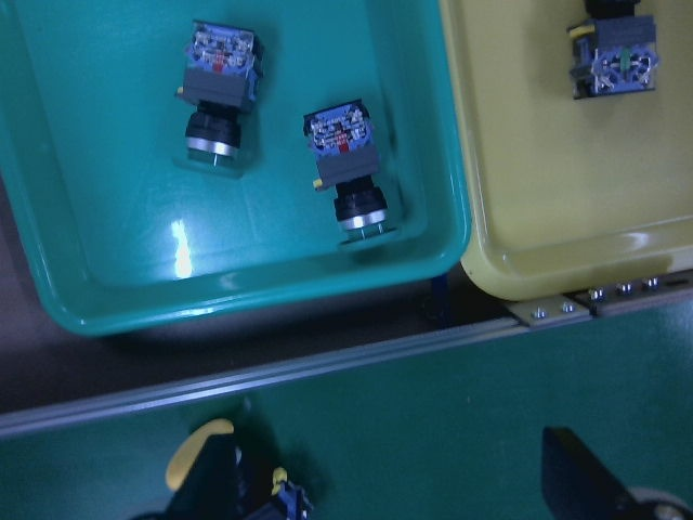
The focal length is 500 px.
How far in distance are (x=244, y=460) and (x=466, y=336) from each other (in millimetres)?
131

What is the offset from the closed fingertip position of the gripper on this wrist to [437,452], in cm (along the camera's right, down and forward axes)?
(3.5, 4.4, 10.6)

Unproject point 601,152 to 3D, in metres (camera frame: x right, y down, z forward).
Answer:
(0.152, -0.065, 0.303)

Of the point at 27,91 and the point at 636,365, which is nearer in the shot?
the point at 636,365

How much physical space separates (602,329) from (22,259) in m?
0.338

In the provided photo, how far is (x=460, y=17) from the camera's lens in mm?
288

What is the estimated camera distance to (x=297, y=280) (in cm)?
29.1

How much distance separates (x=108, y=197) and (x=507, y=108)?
24.3 cm

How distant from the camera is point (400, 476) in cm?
26.8

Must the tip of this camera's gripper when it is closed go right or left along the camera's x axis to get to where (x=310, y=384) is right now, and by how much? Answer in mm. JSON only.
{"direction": "left", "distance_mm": 31}

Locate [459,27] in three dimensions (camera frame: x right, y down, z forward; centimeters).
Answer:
(6.3, -13.3, 28.7)

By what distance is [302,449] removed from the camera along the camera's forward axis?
265mm

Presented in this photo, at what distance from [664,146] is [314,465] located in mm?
276

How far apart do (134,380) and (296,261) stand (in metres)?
0.135

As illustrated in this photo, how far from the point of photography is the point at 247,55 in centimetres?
26.1

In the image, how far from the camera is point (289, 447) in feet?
0.867

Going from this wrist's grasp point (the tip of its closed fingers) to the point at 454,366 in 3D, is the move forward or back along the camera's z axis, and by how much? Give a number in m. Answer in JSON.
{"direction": "forward", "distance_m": 0.097}

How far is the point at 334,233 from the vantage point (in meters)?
0.306

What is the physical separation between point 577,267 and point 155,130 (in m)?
0.257

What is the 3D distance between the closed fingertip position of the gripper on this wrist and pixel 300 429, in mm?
113

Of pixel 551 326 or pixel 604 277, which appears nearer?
pixel 551 326

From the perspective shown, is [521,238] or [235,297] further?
[521,238]

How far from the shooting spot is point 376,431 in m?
0.263

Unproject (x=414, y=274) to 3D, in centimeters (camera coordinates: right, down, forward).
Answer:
(3.7, 0.8, 28.2)

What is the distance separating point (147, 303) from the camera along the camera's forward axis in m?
0.297
